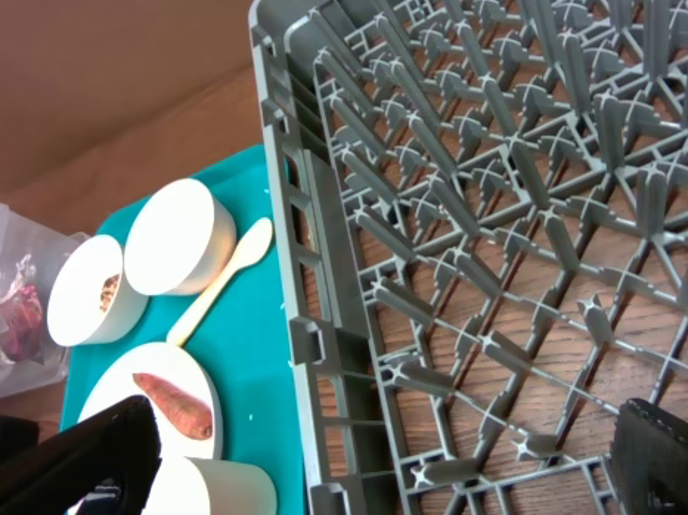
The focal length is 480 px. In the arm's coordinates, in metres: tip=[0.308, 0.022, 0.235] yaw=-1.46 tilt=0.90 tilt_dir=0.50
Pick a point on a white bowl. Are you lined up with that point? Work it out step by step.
White bowl: pixel (183, 233)
Going straight down, the gripper lands at: (529, 432)
Error right in the picture ~ -0.312 m
Error up in the picture ~ 0.178 m
Picture right, in the arm's axes = (cos(yaw), sin(yaw)) = (cos(-1.46), sin(-1.46)) = (0.111, -0.994)
Picture up, in the arm's axes = (-sin(yaw), cos(yaw)) = (0.994, 0.111)
Move = error right * picture right + error up * picture up = -0.312 * (0.111, -0.994) + 0.178 * (0.994, 0.111) = (0.142, 0.330) m
New position = tip + move = (0.308, 0.022) + (0.142, 0.330) = (0.450, 0.352) m
Distance to move = sqrt(0.142**2 + 0.330**2) = 0.359 m
Lined up (within 0.02 m)? 0.359 >= 0.02, so no
